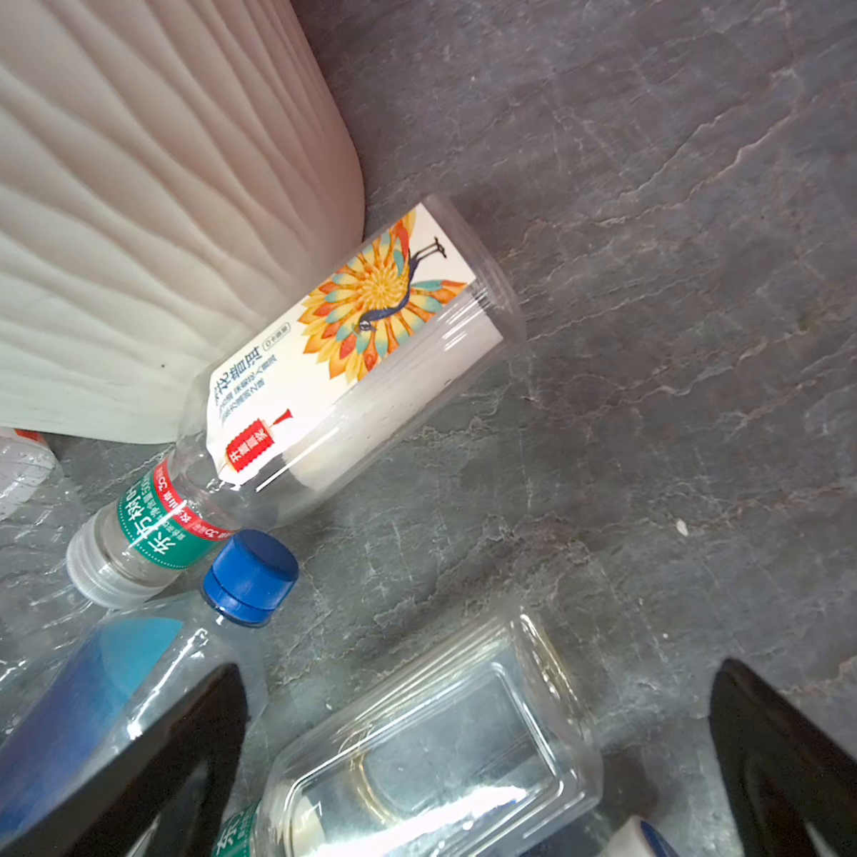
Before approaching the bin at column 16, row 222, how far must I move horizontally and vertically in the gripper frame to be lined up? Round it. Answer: left by 11 centimeters; up by 7 centimeters
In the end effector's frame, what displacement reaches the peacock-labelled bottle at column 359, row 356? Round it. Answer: left by 4 centimeters; up by 3 centimeters; forward by 10 centimeters
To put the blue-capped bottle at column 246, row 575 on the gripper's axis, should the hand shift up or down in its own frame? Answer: down
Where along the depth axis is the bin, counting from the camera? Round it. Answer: 12 centimeters
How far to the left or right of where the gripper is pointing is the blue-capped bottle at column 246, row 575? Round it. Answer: left by 8 centimeters
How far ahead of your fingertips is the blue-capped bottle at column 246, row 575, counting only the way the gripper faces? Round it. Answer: 8 centimeters
